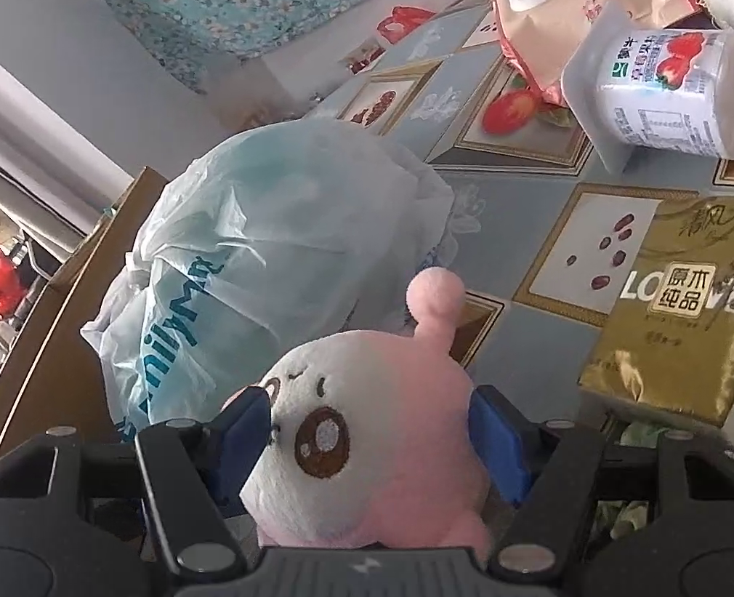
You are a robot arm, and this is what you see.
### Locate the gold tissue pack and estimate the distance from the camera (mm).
column 701, row 315, 129 mm

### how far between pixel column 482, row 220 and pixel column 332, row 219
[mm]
I'd say 80 mm.

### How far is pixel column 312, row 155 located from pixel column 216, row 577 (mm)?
roughly 237 mm

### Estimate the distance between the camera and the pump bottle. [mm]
This image doesn't seem to have a pump bottle in it.

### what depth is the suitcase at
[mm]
I can't tell, because I don't see any suitcase.

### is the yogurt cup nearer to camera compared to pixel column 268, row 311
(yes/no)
yes

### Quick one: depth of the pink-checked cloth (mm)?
I don't see a pink-checked cloth.

